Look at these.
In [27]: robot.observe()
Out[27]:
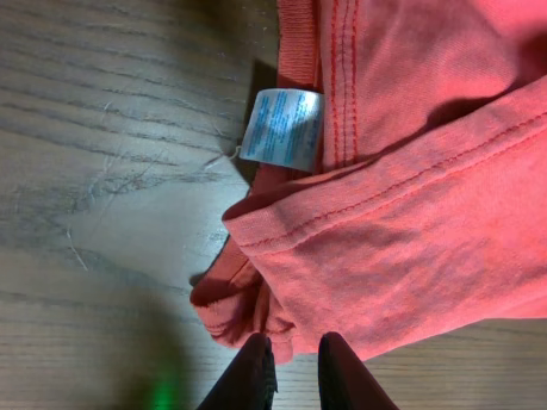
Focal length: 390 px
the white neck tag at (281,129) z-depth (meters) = 0.148
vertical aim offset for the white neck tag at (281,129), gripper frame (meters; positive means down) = -0.037
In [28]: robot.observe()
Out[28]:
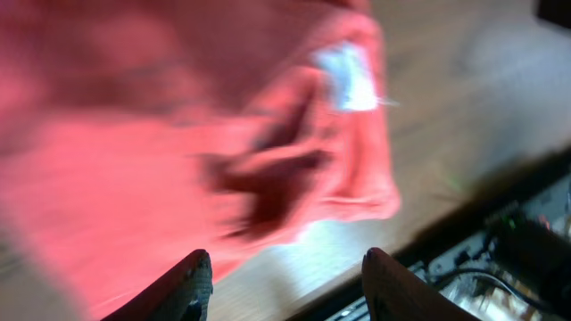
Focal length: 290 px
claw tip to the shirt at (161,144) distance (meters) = 0.127
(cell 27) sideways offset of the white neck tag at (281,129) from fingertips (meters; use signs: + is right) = -0.004
